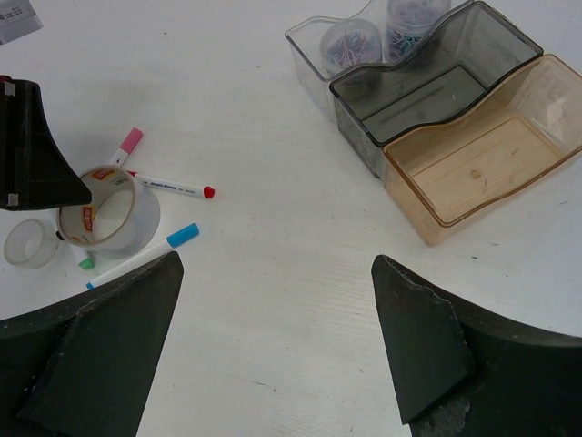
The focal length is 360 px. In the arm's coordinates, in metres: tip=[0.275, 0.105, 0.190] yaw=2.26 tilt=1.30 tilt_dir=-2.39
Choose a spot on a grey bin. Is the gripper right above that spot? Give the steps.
Grey bin: at (436, 77)
Where the gripper would land: (323, 322)
Error right in the picture ≈ 0.126 m
Error up in the picture ≈ 0.244 m
Picture right, in the arm's axes = (cos(yaw), sin(yaw)) = (cos(2.26), sin(2.26)) = (-0.636, 0.772)
Picture up, in the arm's axes = (-sin(yaw), cos(yaw)) = (-0.772, -0.636)
Move = error right × picture right + error up × picture up = 0.126 × (-0.636, 0.772) + 0.244 × (-0.772, -0.636) = (-0.269, -0.058) m
Goal = tip + move = (0.275, 0.105) + (-0.269, -0.058) = (0.006, 0.047) m
Length of the move = √((-0.269)² + (-0.058)²) = 0.275 m
Lined up (within 0.02 m)? 0.275 ≥ 0.02, so no
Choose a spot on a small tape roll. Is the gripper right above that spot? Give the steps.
Small tape roll: at (25, 244)
Where the gripper would land: (323, 322)
Error right in the picture ≈ -0.326 m
Error up in the picture ≈ 0.086 m
Picture right, in the arm's axes = (cos(yaw), sin(yaw)) = (cos(2.26), sin(2.26)) = (-0.636, 0.772)
Picture up, in the arm's axes = (-sin(yaw), cos(yaw)) = (-0.772, -0.636)
Move = error right × picture right + error up × picture up = -0.326 × (-0.636, 0.772) + 0.086 × (-0.772, -0.636) = (0.141, -0.306) m
Goal = tip + move = (0.275, 0.105) + (0.141, -0.306) = (0.416, -0.201) m
Length of the move = √(0.141² + (-0.306)²) = 0.337 m
Lined up (within 0.02 m)? 0.337 ≥ 0.02, so no
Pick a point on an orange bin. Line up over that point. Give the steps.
Orange bin: at (482, 164)
Where the gripper would land: (323, 322)
Error right in the picture ≈ 0.153 m
Error up in the picture ≈ 0.140 m
Picture right, in the arm's axes = (cos(yaw), sin(yaw)) = (cos(2.26), sin(2.26)) = (-0.636, 0.772)
Picture up, in the arm's axes = (-sin(yaw), cos(yaw)) = (-0.772, -0.636)
Move = error right × picture right + error up × picture up = 0.153 × (-0.636, 0.772) + 0.140 × (-0.772, -0.636) = (-0.205, 0.029) m
Goal = tip + move = (0.275, 0.105) + (-0.205, 0.029) = (0.070, 0.134) m
Length of the move = √((-0.205)² + 0.029²) = 0.207 m
Already lined up (within 0.02 m)? 0.207 ≥ 0.02, so no
